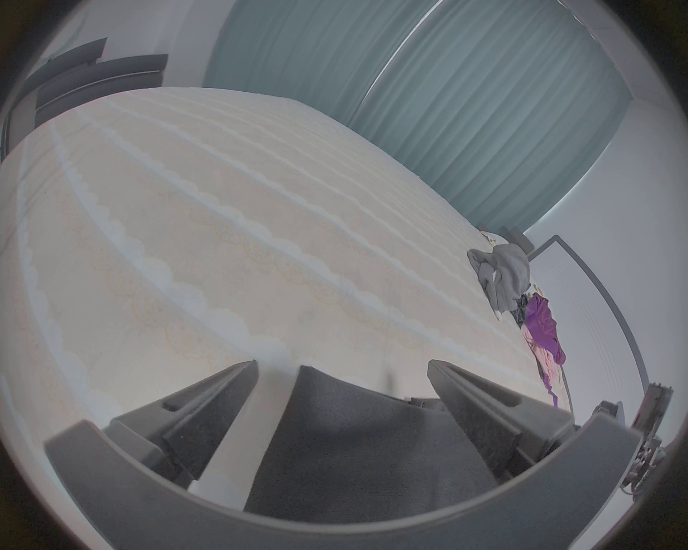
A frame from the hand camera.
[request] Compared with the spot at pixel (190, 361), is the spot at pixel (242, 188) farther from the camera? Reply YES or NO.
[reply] YES.
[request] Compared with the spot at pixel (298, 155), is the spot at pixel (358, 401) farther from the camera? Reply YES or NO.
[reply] NO.
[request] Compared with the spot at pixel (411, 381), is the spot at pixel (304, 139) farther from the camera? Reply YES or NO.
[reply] YES.
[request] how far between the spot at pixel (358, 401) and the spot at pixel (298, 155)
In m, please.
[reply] 0.339 meters.
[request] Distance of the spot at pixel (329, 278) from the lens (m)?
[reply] 0.152 meters.
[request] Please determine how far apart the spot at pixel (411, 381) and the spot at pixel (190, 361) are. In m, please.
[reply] 0.148 meters.
